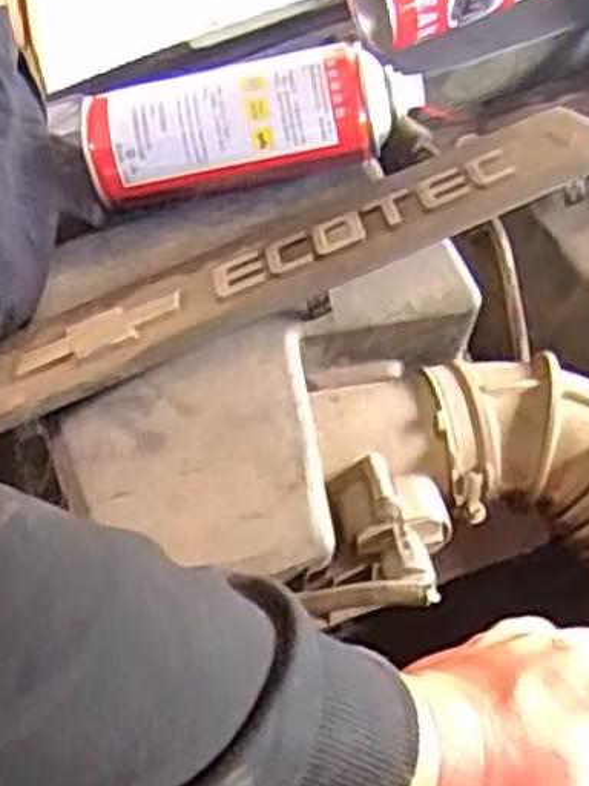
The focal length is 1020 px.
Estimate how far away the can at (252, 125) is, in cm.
56.4
